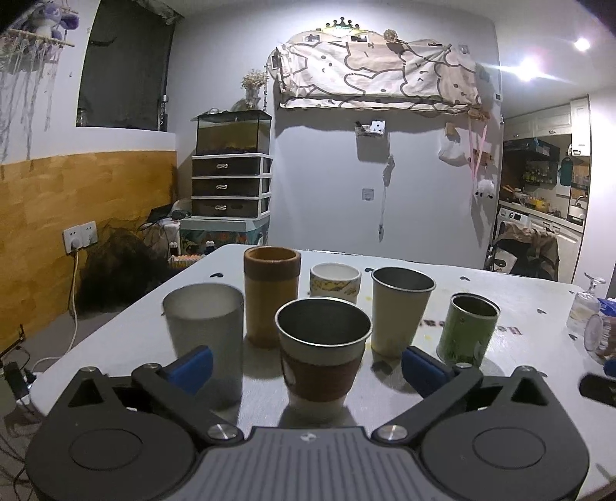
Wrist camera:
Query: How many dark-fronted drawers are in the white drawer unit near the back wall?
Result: Three drawers
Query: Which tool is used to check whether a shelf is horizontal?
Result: A spirit level
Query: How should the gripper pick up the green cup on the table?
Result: Close the fingers gently around its sides and keep it upright while lifting.
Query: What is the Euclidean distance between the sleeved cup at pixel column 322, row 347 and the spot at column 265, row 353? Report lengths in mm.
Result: Approximately 167mm.
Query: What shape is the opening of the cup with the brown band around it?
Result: The opening of the cup is round.
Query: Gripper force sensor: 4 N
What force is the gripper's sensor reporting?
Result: The gripper's force sensor reports 4 N.
